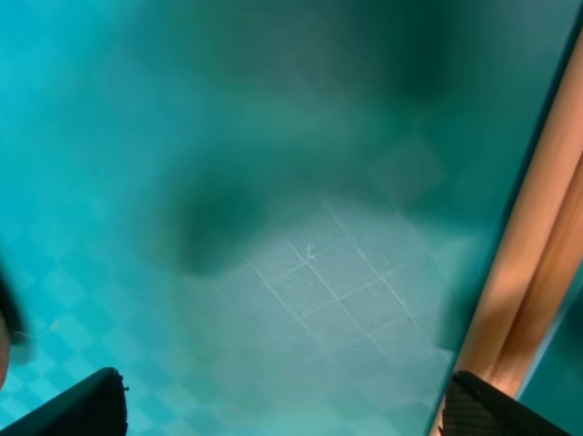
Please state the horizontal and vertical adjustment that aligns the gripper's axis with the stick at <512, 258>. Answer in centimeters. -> Move the gripper 4.8 centimeters to the right and 3.0 centimeters up.
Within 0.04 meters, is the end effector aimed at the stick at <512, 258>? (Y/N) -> N
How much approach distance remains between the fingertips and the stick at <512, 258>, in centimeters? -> The stick at <512, 258>: 0.7 centimeters.
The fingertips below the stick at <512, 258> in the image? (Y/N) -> Y.
